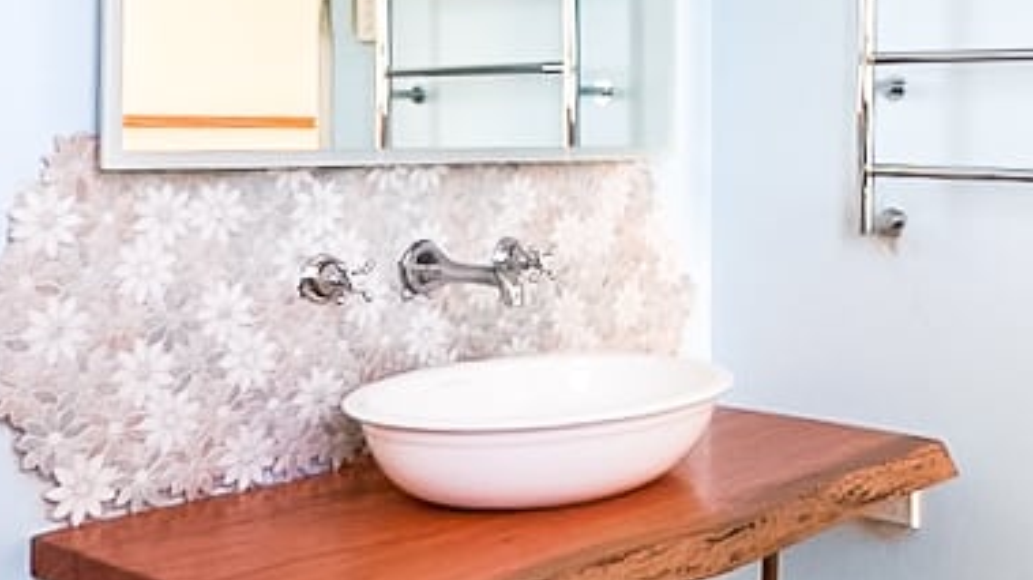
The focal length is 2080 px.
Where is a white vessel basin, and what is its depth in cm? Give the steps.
Pixel: (535, 426)
Edges: (369, 439), (715, 404)
Size in pixels = sqrt((715 - 369)**2 + (439 - 404)**2) = 348 px
True size ~ 39.1 cm
Distance from the camera = focal length * true size / size in pixels = 2080 * 39.1 / 348 = 233.7 cm
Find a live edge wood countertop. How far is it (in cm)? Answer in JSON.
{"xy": [464, 573], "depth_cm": 211.9}
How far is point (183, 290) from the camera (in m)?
2.350
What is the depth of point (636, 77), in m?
2.974
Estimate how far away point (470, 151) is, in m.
2.689
